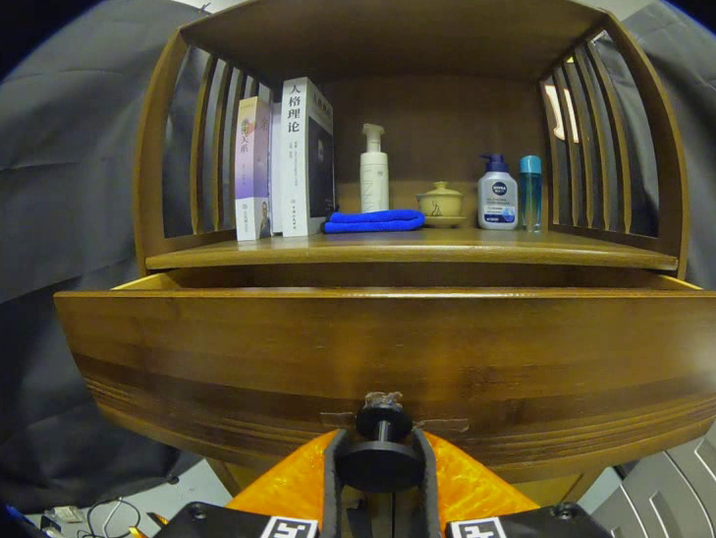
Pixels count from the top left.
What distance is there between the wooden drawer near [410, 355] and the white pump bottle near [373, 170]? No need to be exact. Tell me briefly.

Close to 39 centimetres.

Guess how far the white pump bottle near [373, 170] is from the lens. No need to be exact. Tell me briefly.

Close to 47 centimetres.

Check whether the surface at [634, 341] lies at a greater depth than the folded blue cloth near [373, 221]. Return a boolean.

False

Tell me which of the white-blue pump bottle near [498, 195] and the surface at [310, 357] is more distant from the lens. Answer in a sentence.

The white-blue pump bottle near [498, 195] is further.

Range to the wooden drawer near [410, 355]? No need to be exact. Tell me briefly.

Close to 15 centimetres.

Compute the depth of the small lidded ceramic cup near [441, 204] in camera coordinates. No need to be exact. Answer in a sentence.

It's roughly 47 centimetres from the lens.

